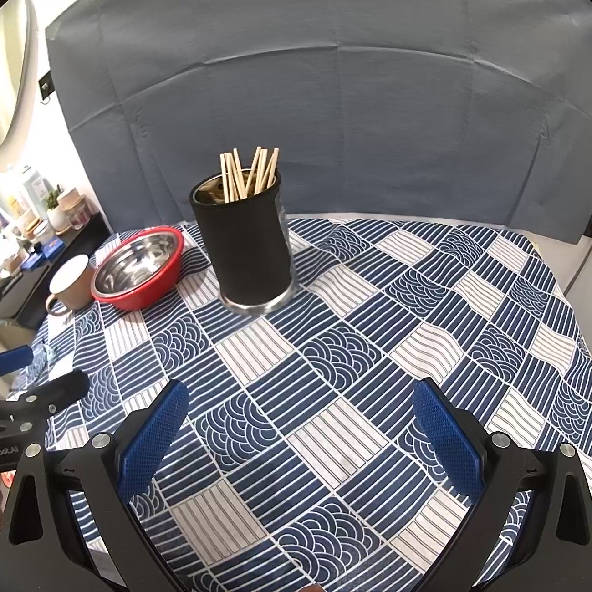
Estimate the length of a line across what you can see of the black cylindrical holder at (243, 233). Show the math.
Real size ≈ 9.8 cm
Edge pixels: (206, 249), (287, 237)
Size in the image = sqrt((287 - 206)^2 + (249 - 237)^2) = 82 px
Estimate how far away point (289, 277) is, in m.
0.37
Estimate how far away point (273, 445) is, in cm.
25.2
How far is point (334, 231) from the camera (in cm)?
47.3
